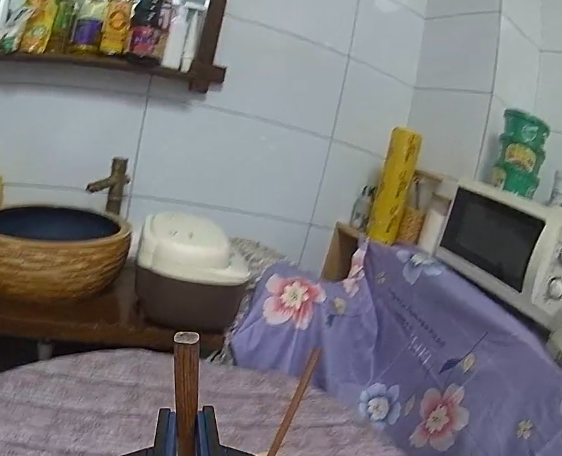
Point (91, 142) — depth (centimetres)? Roughly is fine. Write numbers in words. Answer: One hundred five centimetres
How far does point (514, 357) sit from point (262, 366) (centimetres)? Roughly is fine. Write numbers in words. Answer: Fifty-five centimetres
I'm wondering how far point (91, 142) is from point (357, 99). (Unit: centimetres) Roughly is fine. Write numbers in words. Answer: Eighty-six centimetres
Which is nearer to the camera, would you say: point (454, 248) or point (514, 357)? Answer: Point (514, 357)
Give me the direct distance from point (325, 234) to point (130, 16). (Unit: centimetres) Roughly is fine. Write numbers in words. Answer: Ninety-three centimetres
Tell me the distance from the viewpoint to point (357, 99). (Unit: centimetres) Roughly is fine. Write numbers in words. Answer: One hundred thirty-five centimetres
Which has the lower depth value, point (325, 234) or point (130, 16)? Answer: Point (130, 16)
